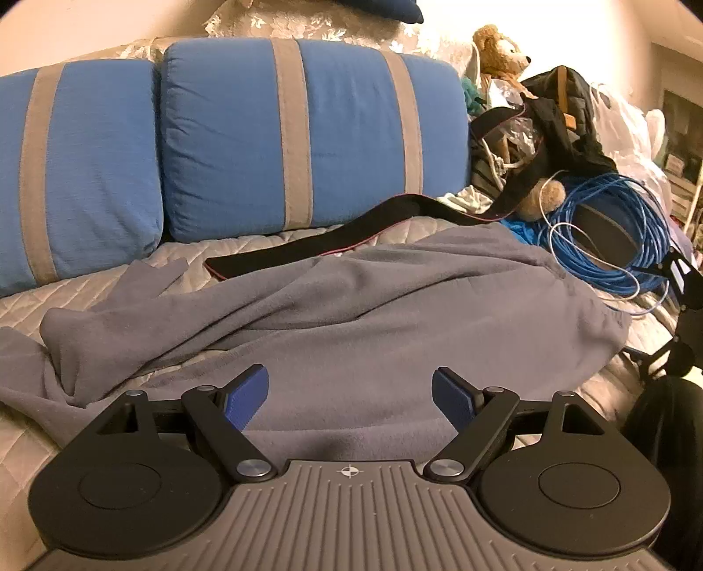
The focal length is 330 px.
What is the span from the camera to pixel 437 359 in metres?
0.277

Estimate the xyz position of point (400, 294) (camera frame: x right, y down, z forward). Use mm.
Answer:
(52, -2, 335)

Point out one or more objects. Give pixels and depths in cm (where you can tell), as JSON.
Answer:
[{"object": "quilted bed cover", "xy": [27, 439]}, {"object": "blue cable coil", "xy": [615, 246]}, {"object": "black bag", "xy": [567, 119]}, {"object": "black strap", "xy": [330, 246], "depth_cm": 44.9}, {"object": "teddy bear", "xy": [501, 48], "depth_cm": 69.9}, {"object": "grey fleece garment", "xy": [352, 308], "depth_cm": 31.3}]

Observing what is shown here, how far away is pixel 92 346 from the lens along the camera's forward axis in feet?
0.601

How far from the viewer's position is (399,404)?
234 mm

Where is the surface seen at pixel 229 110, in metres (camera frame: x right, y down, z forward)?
(-0.164, -0.253, 0.373)

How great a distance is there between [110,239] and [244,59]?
0.312 meters

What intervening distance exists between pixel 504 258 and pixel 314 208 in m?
0.290

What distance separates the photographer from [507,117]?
56.0 cm

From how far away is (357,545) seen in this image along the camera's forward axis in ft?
0.135

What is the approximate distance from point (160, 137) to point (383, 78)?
373mm

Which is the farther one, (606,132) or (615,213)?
(606,132)

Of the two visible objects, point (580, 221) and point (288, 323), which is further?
point (580, 221)

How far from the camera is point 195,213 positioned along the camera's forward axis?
404 millimetres

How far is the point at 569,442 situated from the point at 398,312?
0.260 m

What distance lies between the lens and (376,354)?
27.4 centimetres

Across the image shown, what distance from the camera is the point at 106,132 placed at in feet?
0.981

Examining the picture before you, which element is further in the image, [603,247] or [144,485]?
[603,247]
